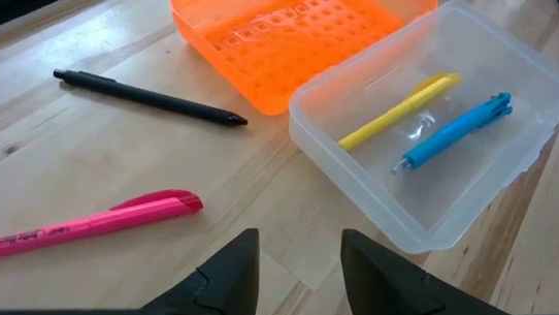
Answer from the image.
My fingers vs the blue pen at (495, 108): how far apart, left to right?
right by 17.1 centimeters
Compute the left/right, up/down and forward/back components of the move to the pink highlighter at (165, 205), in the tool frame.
left by 7.5 centimeters, down by 2.1 centimeters and forward by 8.6 centimeters
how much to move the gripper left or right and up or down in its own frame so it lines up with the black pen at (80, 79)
left by 15.1 centimeters and up by 4.8 centimeters
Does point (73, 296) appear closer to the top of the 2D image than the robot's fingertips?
no
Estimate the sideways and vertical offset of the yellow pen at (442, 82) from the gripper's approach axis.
right by 13.1 centimeters and up by 4.4 centimeters
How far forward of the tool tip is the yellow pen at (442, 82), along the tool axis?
19.8 centimeters
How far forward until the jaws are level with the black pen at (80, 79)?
15.5 centimeters
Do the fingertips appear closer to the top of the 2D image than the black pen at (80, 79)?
no
